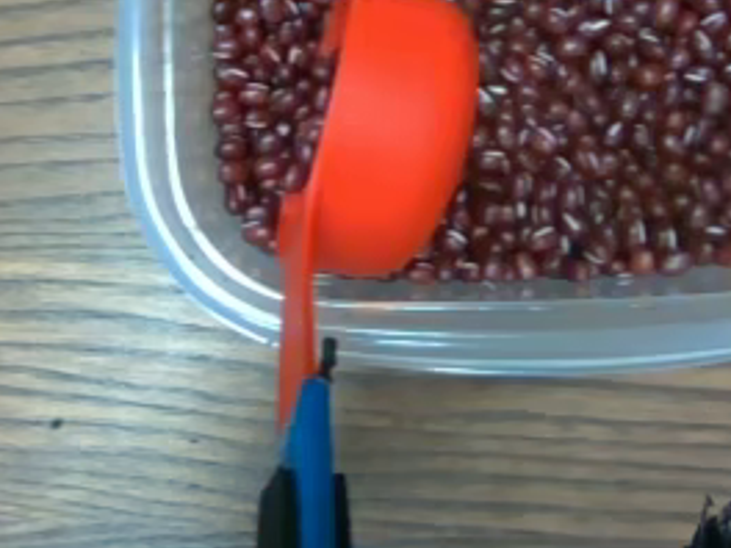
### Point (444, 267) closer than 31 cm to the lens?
Yes.

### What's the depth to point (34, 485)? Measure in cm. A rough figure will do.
24 cm from the camera.

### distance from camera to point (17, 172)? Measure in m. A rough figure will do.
It's 0.24 m away.

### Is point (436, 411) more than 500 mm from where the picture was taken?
No.

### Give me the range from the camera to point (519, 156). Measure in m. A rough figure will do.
Somewhere near 0.21 m.

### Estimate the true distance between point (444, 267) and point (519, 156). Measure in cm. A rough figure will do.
Approximately 3 cm.

